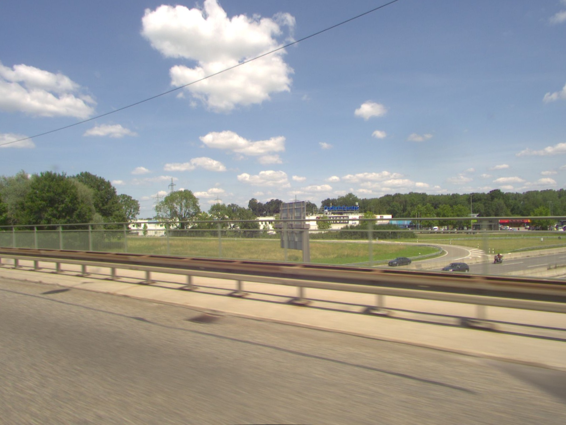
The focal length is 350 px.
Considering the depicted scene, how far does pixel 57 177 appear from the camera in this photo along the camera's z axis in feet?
211

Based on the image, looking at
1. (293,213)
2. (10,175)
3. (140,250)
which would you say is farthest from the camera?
(10,175)

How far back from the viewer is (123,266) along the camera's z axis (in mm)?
7760

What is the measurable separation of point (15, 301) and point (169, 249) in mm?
5893

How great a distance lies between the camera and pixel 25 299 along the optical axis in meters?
6.73

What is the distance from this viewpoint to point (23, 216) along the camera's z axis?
200 ft

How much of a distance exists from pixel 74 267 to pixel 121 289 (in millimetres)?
4635

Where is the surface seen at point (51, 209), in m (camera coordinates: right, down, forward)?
(-41.50, -0.49, 60.53)

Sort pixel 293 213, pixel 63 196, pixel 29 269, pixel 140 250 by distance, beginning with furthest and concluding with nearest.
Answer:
pixel 63 196, pixel 293 213, pixel 140 250, pixel 29 269

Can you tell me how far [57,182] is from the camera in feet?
210

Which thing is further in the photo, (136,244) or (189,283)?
(136,244)

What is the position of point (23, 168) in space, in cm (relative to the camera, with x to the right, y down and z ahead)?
(-5700, -919, 7405)

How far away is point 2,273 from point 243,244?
724cm

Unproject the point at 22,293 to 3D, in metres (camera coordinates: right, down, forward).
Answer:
(-5.66, 1.68, 7.26)

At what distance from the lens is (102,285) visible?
785 cm

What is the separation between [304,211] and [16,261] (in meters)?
23.0

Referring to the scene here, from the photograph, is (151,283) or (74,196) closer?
(151,283)

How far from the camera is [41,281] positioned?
859 centimetres

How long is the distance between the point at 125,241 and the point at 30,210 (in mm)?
61856

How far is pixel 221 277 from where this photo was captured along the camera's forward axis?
6.34m

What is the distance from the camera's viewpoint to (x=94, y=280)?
8535 millimetres

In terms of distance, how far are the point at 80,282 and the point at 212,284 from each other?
336 cm

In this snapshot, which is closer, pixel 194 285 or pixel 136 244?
pixel 194 285
